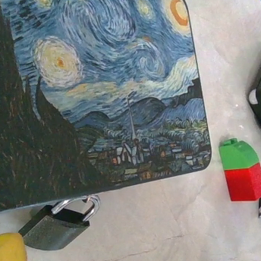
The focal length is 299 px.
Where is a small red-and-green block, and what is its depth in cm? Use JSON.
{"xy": [243, 172], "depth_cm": 33.9}
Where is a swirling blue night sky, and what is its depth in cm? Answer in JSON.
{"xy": [58, 76], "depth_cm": 13.0}
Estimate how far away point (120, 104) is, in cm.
15.3
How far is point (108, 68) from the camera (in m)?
0.15
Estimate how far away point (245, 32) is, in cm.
47.3
